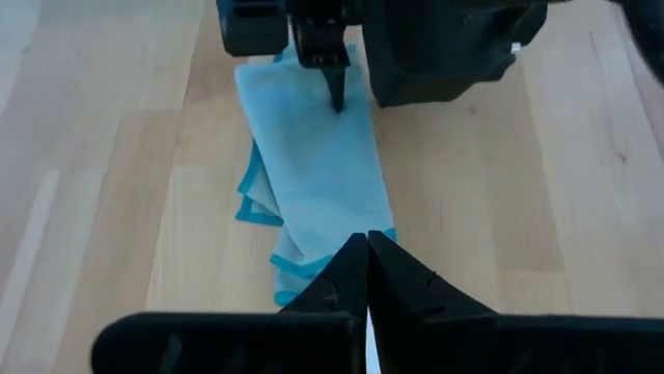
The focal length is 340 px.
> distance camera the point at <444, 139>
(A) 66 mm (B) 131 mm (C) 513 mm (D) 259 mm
D
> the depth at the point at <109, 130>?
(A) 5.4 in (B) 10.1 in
B
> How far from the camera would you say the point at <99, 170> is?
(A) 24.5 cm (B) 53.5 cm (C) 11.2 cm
A
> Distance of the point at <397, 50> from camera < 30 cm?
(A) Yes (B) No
A
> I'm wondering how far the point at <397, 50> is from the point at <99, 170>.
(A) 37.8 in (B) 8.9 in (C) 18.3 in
B
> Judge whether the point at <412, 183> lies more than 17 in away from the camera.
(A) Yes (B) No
B
